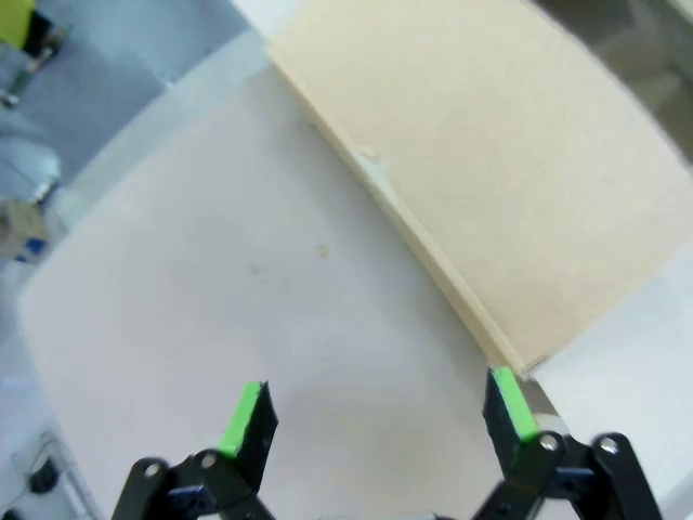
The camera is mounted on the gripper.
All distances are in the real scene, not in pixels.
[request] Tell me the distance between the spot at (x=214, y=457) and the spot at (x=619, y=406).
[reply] 20 cm.
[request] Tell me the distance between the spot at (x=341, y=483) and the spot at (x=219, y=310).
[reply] 17 cm.
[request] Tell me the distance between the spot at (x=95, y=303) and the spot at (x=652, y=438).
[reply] 48 cm.
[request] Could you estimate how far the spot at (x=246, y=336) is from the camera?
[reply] 31 cm.
